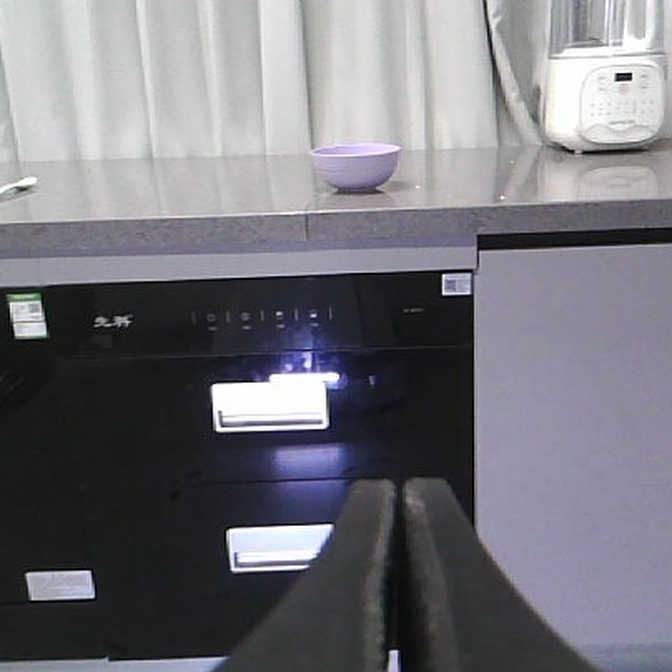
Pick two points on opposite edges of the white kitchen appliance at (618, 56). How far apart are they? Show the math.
Actual span: about 19.4 cm
Opposite edges: (551, 56), (664, 56)
Apparent span = 664 - 551 = 113 px
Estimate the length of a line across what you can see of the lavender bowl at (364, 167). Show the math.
Actual span: about 11.4 cm
Opposite edges: (315, 167), (395, 167)
Apparent span = 395 - 315 = 80 px
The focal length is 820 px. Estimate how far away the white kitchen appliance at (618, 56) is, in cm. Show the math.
Depth = focal length * actual span / apparent span = 820 * 19.4 / 113 = 140.8 cm
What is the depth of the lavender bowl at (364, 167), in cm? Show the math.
Depth = focal length * actual span / apparent span = 820 * 11.4 / 80 = 116.8 cm
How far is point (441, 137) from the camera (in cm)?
160.6
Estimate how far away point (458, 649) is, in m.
0.08
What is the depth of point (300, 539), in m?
1.23
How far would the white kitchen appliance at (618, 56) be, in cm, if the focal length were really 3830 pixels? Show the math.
Depth = focal length * actual span / apparent span = 3830 * 19.4 / 113 = 657.5 cm
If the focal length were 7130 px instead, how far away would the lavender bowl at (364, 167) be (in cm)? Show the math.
Depth = focal length * actual span / apparent span = 7130 * 11.4 / 80 = 1016.0 cm
